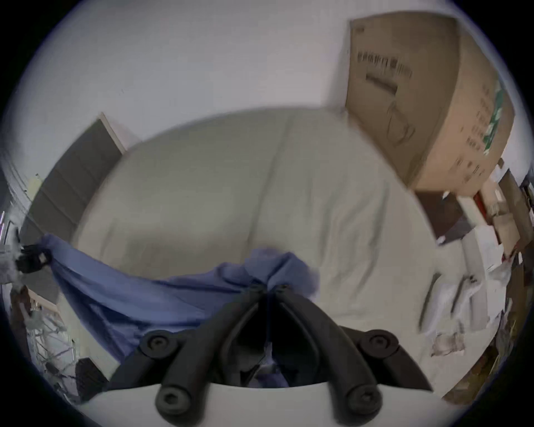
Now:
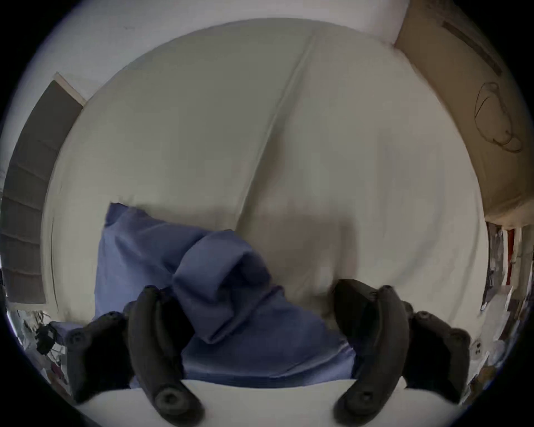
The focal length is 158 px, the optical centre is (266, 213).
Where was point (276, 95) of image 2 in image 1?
[274, 168]
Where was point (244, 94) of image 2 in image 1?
[263, 168]
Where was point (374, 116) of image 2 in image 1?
[308, 168]
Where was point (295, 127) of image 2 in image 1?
[280, 177]
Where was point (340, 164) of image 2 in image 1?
[293, 184]
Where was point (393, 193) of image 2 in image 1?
[312, 188]
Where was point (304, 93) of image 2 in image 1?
[283, 166]
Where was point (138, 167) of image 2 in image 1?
[227, 189]
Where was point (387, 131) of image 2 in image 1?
[312, 172]
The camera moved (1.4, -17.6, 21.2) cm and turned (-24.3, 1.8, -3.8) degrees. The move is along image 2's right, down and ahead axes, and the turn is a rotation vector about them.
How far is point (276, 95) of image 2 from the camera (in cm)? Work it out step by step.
Same point in image 1: (274, 168)
Lens distortion: too large to triangulate
Estimated depth ~ 10.8 cm
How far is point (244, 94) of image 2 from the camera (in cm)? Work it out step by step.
Same point in image 1: (263, 168)
Lens distortion: too large to triangulate
Estimated depth ~ 11.1 cm
